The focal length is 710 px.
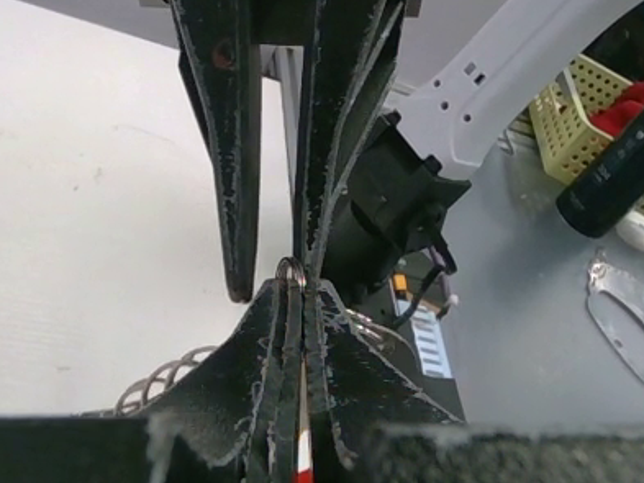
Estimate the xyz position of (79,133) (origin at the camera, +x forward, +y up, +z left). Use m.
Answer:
(0.580, 0.089, 0.200)

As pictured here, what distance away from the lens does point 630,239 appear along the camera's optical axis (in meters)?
0.852

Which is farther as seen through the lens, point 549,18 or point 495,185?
point 495,185

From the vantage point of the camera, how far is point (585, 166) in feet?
2.807

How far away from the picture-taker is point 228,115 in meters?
0.151

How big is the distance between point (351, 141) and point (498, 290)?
22.23 inches

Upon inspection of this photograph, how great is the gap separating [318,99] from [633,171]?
708 mm

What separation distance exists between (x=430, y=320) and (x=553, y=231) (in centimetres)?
26.1

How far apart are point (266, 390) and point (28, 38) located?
0.629 meters

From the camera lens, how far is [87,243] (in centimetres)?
51.5

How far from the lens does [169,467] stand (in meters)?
0.035

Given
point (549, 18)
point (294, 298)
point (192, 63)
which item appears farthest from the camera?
point (549, 18)

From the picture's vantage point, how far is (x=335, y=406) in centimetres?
8.0

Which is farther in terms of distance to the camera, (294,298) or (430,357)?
(430,357)

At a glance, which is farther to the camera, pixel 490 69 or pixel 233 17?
pixel 490 69

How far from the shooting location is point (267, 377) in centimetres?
9.3

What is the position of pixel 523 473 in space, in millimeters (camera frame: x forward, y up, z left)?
(33, -11, -9)

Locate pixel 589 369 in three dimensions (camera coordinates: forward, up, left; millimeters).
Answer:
(680, -120, -252)

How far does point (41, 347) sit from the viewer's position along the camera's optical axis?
449mm

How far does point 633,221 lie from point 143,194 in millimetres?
584

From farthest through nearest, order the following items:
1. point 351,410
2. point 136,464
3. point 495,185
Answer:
point 495,185 → point 351,410 → point 136,464

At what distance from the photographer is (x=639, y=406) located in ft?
2.222

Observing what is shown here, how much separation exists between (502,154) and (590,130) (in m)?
0.106
